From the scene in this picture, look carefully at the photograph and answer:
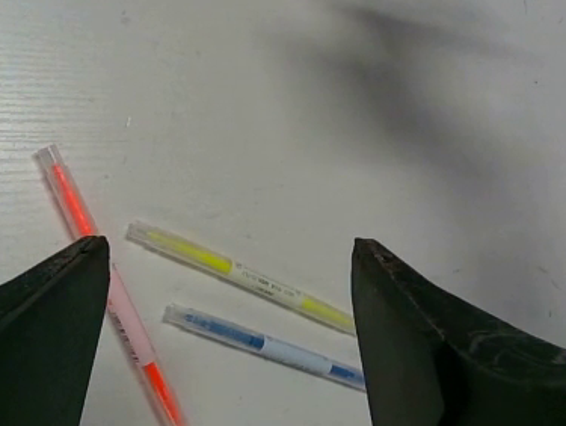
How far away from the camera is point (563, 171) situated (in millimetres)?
535

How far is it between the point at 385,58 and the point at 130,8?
7.24 inches

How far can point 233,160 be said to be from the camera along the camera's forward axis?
304 mm

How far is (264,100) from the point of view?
1.057 ft

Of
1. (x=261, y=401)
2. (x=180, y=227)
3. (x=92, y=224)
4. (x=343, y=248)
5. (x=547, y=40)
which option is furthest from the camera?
(x=547, y=40)

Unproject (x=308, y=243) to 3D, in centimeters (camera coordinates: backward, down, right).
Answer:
(-33.2, 1.7, 1.4)

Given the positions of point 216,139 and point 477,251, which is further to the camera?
point 477,251

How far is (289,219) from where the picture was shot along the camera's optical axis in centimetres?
32.4

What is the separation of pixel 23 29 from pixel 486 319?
0.224 m

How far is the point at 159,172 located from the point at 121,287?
5.7 centimetres

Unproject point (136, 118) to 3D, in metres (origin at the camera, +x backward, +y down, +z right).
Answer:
(-0.271, -0.044, -0.068)

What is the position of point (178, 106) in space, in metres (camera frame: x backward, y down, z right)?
(-0.287, -0.052, -0.051)

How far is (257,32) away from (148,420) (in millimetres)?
206

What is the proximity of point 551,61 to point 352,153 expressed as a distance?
0.291 meters

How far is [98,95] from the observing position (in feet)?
0.853

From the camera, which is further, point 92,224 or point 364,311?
point 92,224

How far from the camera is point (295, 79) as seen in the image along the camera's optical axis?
33.8cm

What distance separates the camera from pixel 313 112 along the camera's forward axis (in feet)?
1.131

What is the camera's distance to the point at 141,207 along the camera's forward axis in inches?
10.58

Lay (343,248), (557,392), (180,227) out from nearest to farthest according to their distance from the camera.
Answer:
1. (557,392)
2. (180,227)
3. (343,248)

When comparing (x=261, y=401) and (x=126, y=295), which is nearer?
(x=126, y=295)

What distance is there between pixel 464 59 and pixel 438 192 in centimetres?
11.4

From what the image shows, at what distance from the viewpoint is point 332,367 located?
12.95 inches
